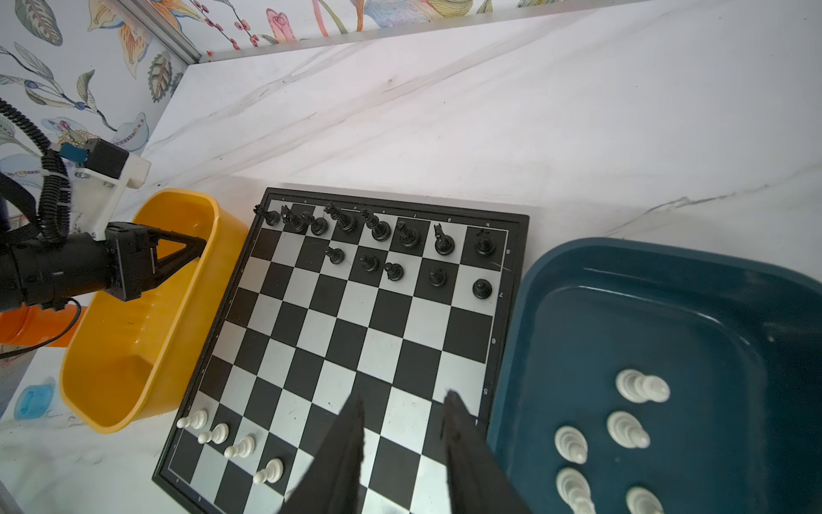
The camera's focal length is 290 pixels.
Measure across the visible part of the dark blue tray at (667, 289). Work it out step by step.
Actual size ≈ 15.1 cm
Edge pixels: (654, 245), (654, 493)
Size in pixels = 493 − 245 = 248 px
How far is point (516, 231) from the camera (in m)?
0.250
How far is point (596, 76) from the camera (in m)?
0.293
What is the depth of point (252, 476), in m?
0.259
